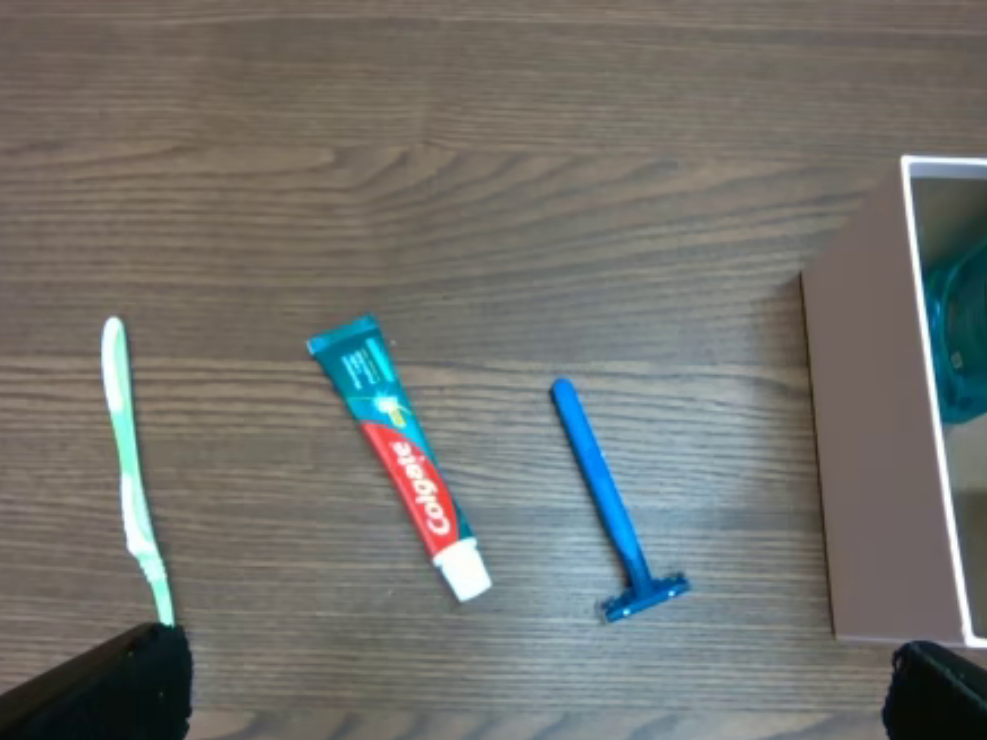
If only the toothpaste tube can be moved, which way, left or right, should it go in the camera image to line up with the gripper?
A: right B: left
Answer: A
If I widen the canvas only on the side where the toothpaste tube lies relative to the gripper, do I extend the left or right edge?
A: right B: left
Answer: B
